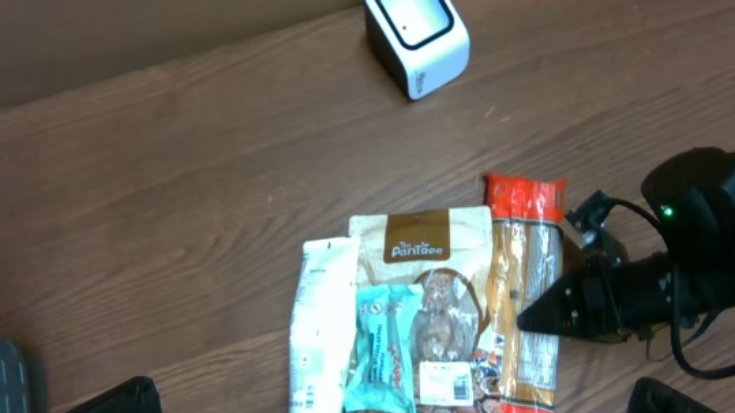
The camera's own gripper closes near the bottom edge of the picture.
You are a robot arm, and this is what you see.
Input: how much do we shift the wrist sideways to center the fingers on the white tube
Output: 2.5 inches left
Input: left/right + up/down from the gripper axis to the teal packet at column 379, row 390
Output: 0.2 inches left and 9.3 inches down
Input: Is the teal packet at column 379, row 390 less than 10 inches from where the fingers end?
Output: Nope
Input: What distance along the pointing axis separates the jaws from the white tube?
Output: 11.7 inches
